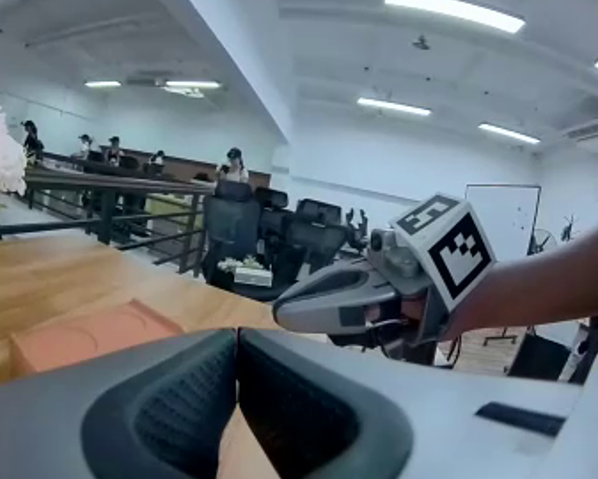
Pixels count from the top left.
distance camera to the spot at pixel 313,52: 395.0 cm.
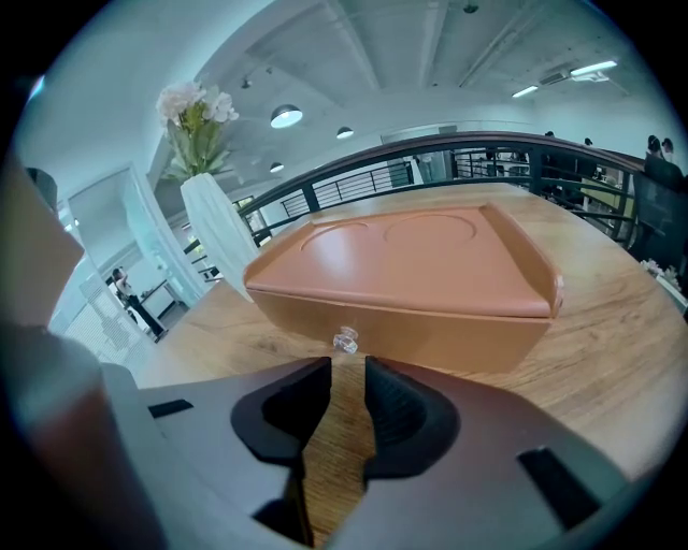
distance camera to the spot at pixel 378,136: 416.2 cm.
